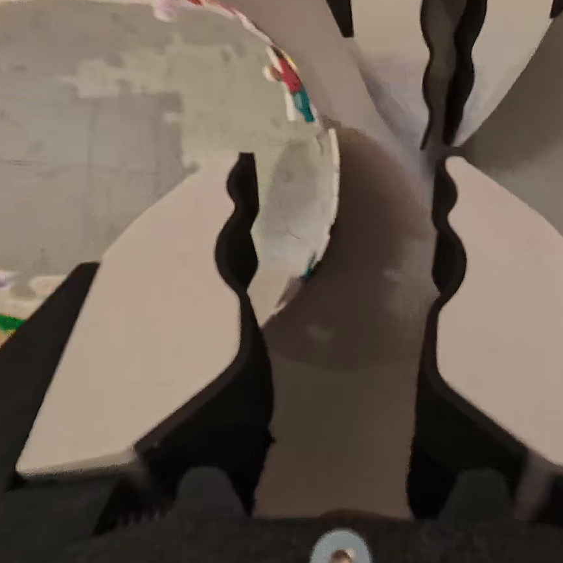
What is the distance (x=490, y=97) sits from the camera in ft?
0.530

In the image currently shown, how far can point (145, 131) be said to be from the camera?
126 millimetres

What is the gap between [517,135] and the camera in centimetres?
19.0

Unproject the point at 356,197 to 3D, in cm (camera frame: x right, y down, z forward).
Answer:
(3.3, -3.7, 21.8)

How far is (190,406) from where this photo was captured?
7.2 centimetres

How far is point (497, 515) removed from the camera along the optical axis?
0.190ft

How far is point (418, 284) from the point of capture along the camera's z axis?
20.6 cm

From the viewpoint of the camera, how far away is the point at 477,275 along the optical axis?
8.6 cm

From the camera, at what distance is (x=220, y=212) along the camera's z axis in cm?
10.3

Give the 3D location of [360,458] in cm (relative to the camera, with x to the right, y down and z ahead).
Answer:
(3.3, 6.7, 21.4)

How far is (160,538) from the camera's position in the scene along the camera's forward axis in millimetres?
57

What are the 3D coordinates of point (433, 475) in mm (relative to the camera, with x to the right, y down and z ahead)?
(58, 70, 201)
